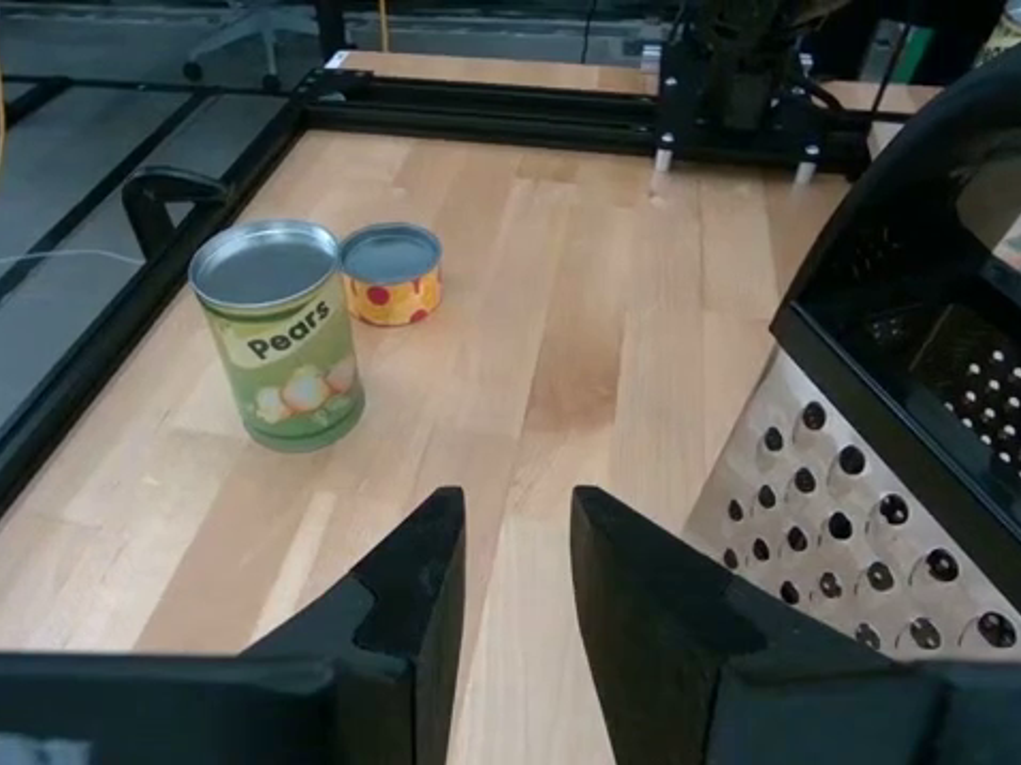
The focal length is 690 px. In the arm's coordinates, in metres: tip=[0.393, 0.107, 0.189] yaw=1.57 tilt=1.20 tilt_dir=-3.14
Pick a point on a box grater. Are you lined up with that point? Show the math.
Box grater: pixel (910, 503)
Going straight down, the gripper lands: below the image
Gap right in the image ≈ 0.078 m
Gap up in the image ≈ 0.016 m
Image right, in the arm's axes = (cos(yaw), sin(yaw)) = (cos(1.57), sin(1.57)) = (0.001, 1.000)
Image up, in the arm's axes = (-sin(yaw), cos(yaw)) = (-1.000, 0.001)
Move = gap right × image right + gap up × image up = 0.078 × (0.001, 1.000) + 0.016 × (-1.000, 0.001) = (-0.016, 0.078) m
Target = tip + move = (0.393, 0.107) + (-0.016, 0.078) = (0.377, 0.185) m
Distance to move = √((-0.016)² + 0.078²) = 0.080 m
Lined up (within 0.02 m)? 0.080 ≥ 0.02, so no
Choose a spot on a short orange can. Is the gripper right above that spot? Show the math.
Short orange can: pixel (389, 253)
Going straight down, the gripper lands: below the image
Gap right in the image ≈ -0.051 m
Gap up in the image ≈ 0.303 m
Image right, in the arm's axes = (cos(yaw), sin(yaw)) = (cos(1.57), sin(1.57)) = (0.001, 1.000)
Image up, in the arm's axes = (-sin(yaw), cos(yaw)) = (-1.000, 0.001)
Move = gap right × image right + gap up × image up = -0.051 × (0.001, 1.000) + 0.303 × (-1.000, 0.001) = (-0.303, -0.051) m
Target = tip + move = (0.393, 0.107) + (-0.303, -0.051) = (0.090, 0.056) m
Distance to move = √((-0.303)² + (-0.051)²) = 0.307 m
Lined up (within 0.02 m)? 0.307 ≥ 0.02, so no
